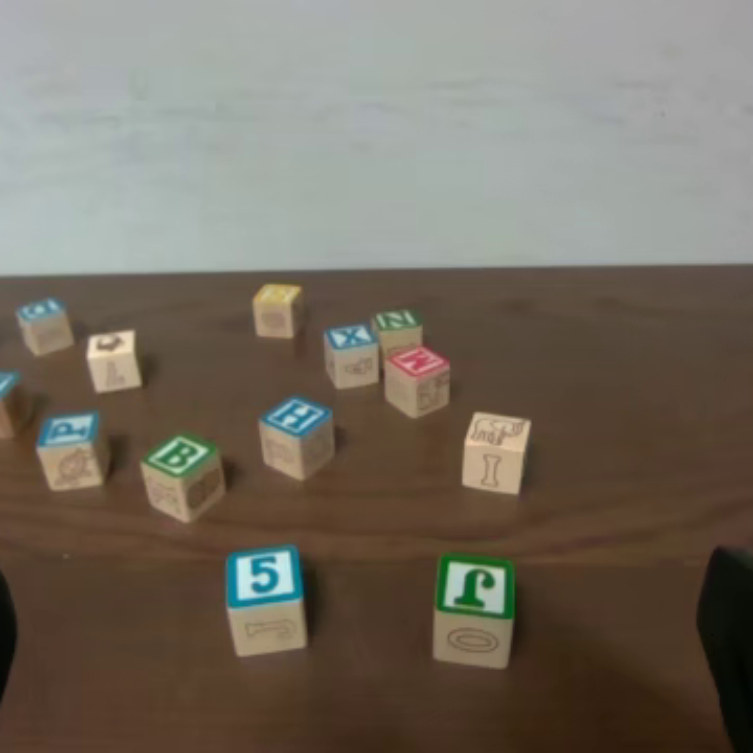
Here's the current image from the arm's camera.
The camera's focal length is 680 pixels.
> Determine the physical width of the cube near x=295, y=427. (Unit: millimetres)
39 mm
> Please tell me the depth of the cube near x=295, y=427 as seen from the camera. (Unit: millimetres)
363 mm
